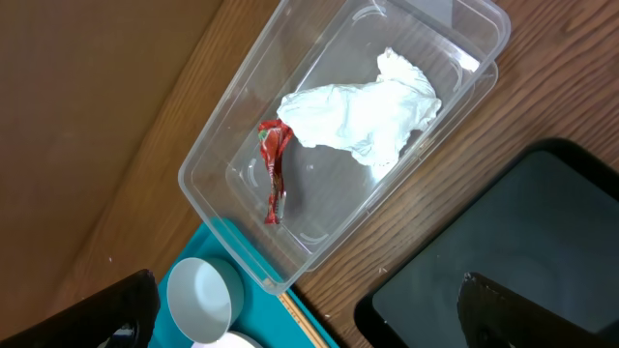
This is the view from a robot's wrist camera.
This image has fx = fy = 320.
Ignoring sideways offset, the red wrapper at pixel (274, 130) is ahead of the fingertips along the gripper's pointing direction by 31.2 cm.
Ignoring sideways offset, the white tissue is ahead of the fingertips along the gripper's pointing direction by 25.9 cm.
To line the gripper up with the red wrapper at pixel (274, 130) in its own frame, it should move 4.3 cm to the left and 4.6 cm down.
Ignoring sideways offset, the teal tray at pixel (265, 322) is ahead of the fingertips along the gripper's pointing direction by 24.4 cm.
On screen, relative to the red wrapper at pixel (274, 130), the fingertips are lower.
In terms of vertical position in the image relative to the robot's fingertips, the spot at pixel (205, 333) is further down.
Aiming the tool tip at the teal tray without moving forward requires 6.0 cm to the left and 30.7 cm down.
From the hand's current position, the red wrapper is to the left.
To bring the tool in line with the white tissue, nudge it right.
